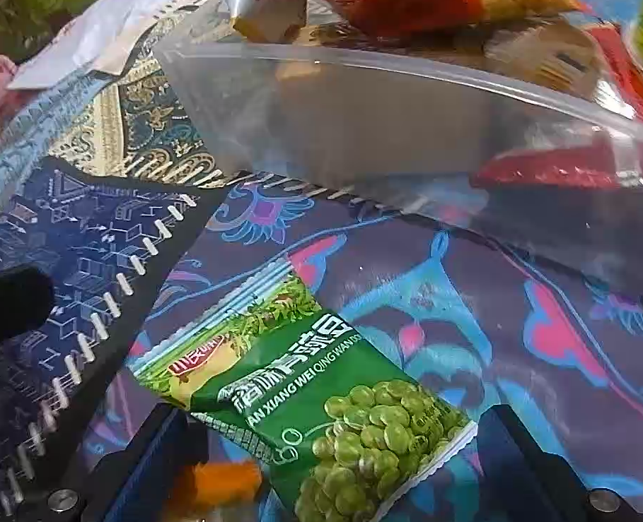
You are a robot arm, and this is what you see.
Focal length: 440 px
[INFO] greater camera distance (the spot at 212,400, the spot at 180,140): spot at 180,140
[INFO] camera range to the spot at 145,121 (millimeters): 248
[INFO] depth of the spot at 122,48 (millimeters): 308
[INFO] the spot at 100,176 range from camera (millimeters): 221
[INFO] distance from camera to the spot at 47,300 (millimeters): 107
